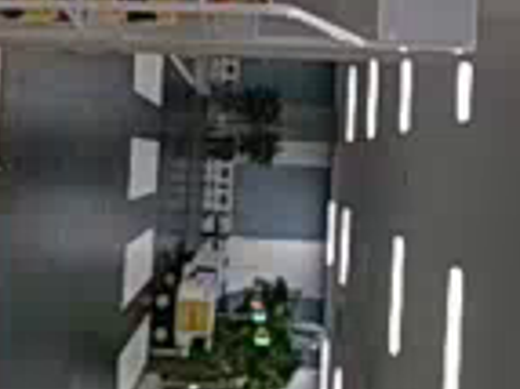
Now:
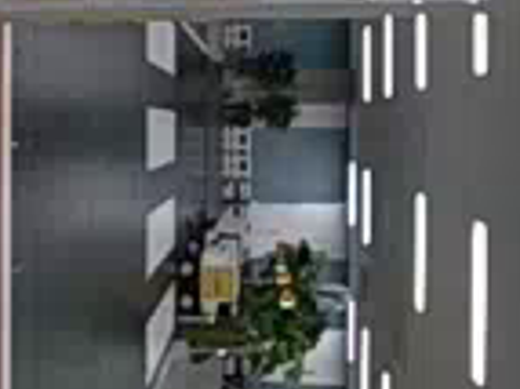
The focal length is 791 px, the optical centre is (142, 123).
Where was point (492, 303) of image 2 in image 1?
[466, 350]
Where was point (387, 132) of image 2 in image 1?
[368, 173]
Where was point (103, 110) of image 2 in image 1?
[88, 139]
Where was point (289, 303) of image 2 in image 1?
[263, 340]
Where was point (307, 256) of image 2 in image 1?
[283, 293]
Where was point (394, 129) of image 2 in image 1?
[375, 170]
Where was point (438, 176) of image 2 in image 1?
[417, 219]
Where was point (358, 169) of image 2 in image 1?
[338, 208]
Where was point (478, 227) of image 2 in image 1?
[454, 273]
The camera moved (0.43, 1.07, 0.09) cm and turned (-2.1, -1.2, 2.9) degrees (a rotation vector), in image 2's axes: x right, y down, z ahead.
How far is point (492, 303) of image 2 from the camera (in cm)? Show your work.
Match in image 1: (466, 350)
Lens distortion: small
With the camera's turn undone = (466, 350) rotated by (2.1, 1.2, -2.9) degrees = (493, 304)
Shift in x = 493 - 492 = 1 px, too small to triangulate
Depth by eye ~ 591.7 cm
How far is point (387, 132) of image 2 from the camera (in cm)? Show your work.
Match in image 1: (368, 173)
Lens distortion: small
With the camera's turn undone = (368, 173) rotated by (2.1, 1.2, -2.9) degrees = (387, 132)
Shift in x = 387 - 387 = 0 px, too small to triangulate
Depth by eye ~ 952.0 cm
